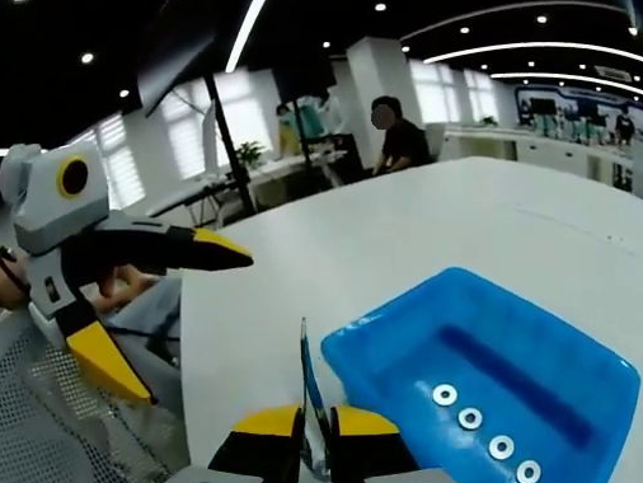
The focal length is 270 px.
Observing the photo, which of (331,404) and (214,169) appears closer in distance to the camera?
(331,404)

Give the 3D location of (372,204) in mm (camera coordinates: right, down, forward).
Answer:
(109, -81, 561)

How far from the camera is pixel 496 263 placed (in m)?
0.267

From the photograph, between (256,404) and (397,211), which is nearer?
(256,404)

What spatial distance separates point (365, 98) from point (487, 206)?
12.563 ft

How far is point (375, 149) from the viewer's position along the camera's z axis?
162.06 inches

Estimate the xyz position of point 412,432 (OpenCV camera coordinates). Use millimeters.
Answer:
(55, 111, 123)

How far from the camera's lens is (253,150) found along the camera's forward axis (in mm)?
2936

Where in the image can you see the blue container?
[539,357]

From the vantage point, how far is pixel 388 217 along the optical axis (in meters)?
0.470

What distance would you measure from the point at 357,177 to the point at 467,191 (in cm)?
182.1

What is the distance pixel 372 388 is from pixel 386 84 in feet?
13.105

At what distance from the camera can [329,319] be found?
246 mm

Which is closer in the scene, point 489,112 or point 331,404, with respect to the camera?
point 331,404

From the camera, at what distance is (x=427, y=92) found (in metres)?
4.383

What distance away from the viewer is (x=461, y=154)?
2.642 m

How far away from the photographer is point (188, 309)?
31.6cm

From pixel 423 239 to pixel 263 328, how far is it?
248mm
